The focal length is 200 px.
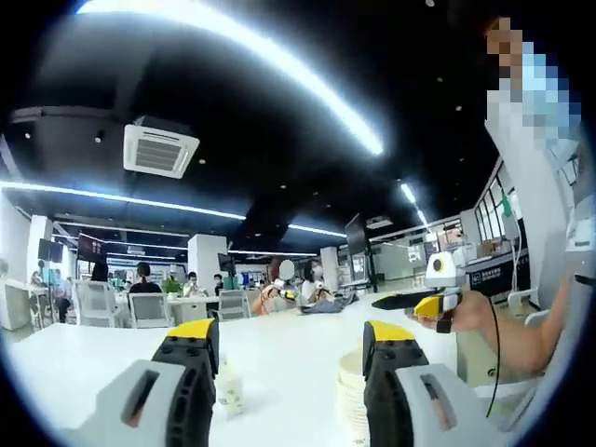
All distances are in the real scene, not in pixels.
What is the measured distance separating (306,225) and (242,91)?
14.810 feet

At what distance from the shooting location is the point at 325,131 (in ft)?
7.492

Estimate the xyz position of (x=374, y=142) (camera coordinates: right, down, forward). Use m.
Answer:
(1.086, -1.258, 2.332)

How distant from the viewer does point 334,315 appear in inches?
41.40

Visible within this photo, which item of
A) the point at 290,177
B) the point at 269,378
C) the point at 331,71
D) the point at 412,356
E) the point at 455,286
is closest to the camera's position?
the point at 412,356

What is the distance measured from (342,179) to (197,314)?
10.879 ft

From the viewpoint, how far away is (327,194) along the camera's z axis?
4017 millimetres

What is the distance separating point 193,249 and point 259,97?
522.0cm

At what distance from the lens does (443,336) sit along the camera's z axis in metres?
0.379

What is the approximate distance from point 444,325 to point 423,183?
4619mm

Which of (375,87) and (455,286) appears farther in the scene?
(375,87)

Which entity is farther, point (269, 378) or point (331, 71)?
point (331, 71)

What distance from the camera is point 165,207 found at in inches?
142.18

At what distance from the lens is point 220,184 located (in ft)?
10.329

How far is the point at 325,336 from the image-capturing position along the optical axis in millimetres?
676

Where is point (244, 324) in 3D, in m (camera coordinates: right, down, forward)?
(-0.294, 0.516, 1.019)

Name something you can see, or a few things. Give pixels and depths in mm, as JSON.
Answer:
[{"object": "white table", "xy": [289, 358], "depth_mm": 487}, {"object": "single small paper cup", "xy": [227, 391], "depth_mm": 221}]

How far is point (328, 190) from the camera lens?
385.7 centimetres
